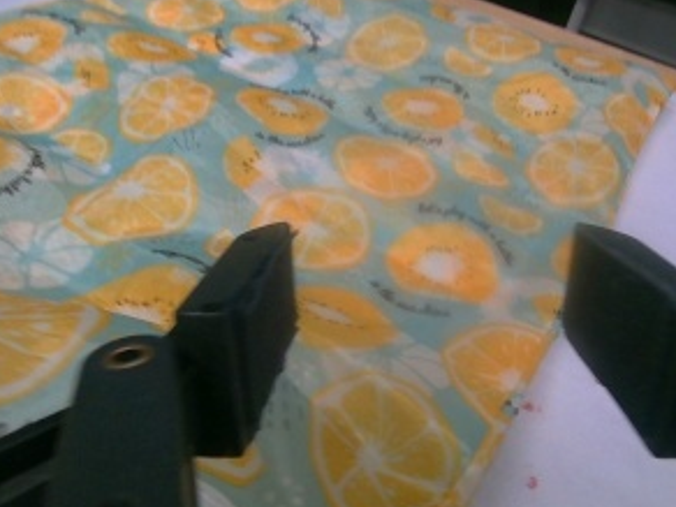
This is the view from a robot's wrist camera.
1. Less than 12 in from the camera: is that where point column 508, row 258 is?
Yep.
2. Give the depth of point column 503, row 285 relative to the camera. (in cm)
19.7 cm.
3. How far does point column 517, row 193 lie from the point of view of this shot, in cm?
23.6 cm.
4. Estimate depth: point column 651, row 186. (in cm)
25.3 cm.
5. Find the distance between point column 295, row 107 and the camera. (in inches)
10.6 in.
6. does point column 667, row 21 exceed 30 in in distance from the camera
Yep.
